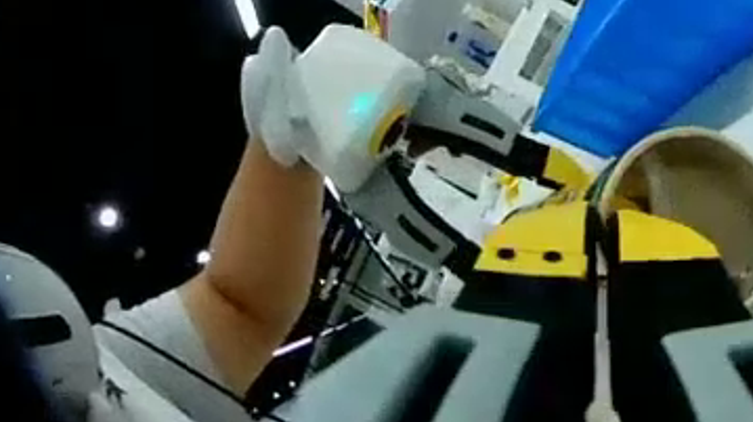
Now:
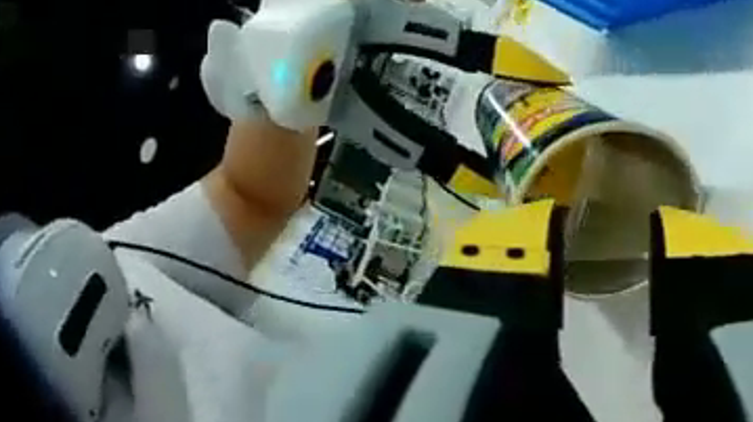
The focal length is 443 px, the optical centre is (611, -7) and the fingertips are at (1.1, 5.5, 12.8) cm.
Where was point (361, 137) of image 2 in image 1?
[385, 222]
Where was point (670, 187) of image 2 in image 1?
[730, 192]
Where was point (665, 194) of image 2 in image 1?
[727, 198]
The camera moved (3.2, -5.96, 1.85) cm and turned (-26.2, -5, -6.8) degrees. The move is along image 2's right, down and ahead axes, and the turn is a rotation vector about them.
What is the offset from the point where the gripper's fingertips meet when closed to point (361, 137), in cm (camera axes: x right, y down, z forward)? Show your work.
In image 1: (385, 222)
Lens distortion: too large to triangulate
Depth ≈ 22.8 cm
Right of the camera ≈ -15.2 cm
Down from the camera ≈ 8.7 cm
Offset = (right, down, depth) − fingertips = (-15.2, 8.7, 22.8) − (1.1, 5.5, 12.8) = (-16.3, 3.2, 10.0) cm
Is that point where the fingertips would close? no
